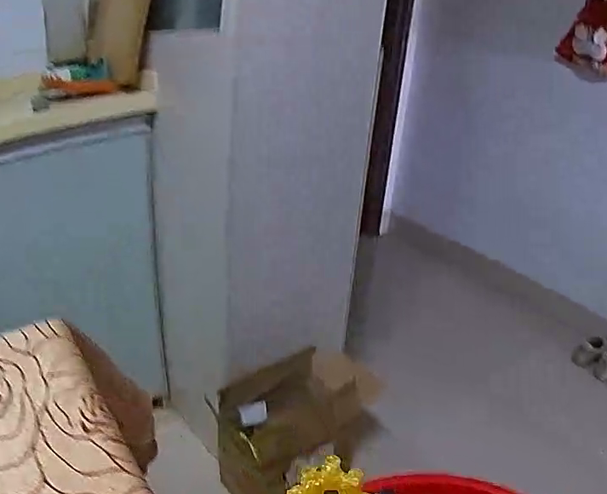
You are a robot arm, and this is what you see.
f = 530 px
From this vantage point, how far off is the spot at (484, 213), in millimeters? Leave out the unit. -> 2080
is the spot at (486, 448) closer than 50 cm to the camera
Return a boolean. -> False
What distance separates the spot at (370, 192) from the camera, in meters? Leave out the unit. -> 2.362
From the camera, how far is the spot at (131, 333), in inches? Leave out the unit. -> 44.5
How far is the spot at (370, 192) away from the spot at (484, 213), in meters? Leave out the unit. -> 0.528
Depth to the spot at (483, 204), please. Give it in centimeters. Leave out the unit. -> 208.2
